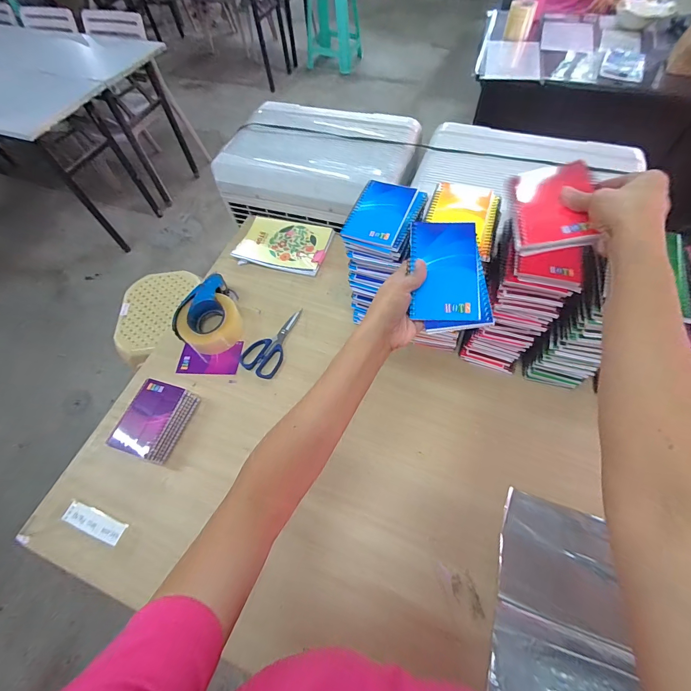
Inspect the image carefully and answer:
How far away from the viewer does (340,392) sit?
39.0cm

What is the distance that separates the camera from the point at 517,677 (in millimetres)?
481

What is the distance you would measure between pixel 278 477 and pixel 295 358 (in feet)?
1.357

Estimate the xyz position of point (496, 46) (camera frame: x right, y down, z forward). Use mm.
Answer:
(808, -1600, 1836)

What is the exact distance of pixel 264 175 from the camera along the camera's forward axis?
0.924m

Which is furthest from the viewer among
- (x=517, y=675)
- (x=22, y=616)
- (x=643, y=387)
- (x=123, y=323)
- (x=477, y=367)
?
(x=22, y=616)

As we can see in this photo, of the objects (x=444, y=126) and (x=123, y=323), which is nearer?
(x=444, y=126)

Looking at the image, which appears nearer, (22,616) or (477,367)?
(477,367)

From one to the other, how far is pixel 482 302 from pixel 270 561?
0.518 meters

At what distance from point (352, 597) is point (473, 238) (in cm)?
57.3

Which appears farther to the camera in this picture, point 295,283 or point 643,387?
point 295,283

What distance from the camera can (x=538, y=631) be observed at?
1.639ft

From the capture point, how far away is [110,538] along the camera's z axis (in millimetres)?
600

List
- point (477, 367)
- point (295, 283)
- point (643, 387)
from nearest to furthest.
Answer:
point (643, 387) < point (477, 367) < point (295, 283)

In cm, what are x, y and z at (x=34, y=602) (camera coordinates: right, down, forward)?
(-137.0, 113.2, 151.1)

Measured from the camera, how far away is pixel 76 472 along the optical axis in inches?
25.85

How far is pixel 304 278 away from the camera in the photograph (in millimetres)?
853

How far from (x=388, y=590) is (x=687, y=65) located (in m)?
2.413

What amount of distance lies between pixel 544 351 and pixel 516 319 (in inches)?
3.77

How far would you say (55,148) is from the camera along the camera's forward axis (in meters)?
2.072

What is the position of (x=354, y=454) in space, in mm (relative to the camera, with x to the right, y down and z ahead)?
(18, 203, 639)

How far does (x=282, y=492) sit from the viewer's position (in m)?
0.356

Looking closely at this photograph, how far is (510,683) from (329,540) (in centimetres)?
31.2
